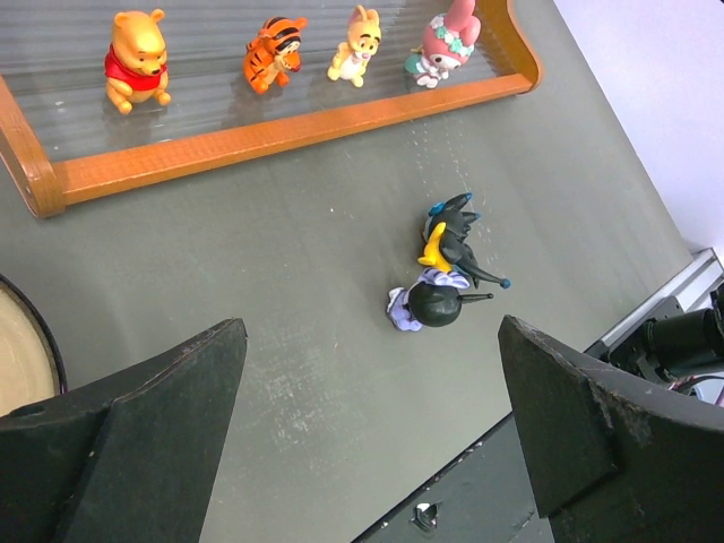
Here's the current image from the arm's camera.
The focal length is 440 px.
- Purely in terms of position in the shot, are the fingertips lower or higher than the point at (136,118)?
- Lower.
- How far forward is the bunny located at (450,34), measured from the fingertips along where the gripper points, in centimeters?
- Approx. 28.7 centimeters.
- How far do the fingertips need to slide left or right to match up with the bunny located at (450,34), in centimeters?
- Right: 6.2 centimeters.
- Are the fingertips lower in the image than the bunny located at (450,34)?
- Yes.
